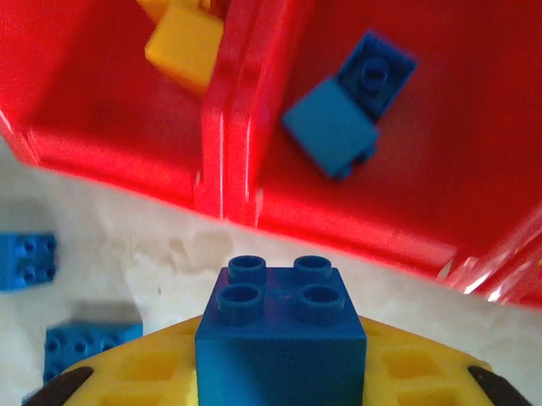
the red tray at pixel 229,178/the yellow brick at pixel 182,46 closer to camera: the red tray
the blue brick at pixel 279,325 camera depth: 2.4 inches
the spot at 150,343 z distance from camera: 2.8 inches
lens-to-spot at 36,69 distance: 6.5 inches
the spot at 205,272–the yellow brick at pixel 182,46 distance: 4.9 inches
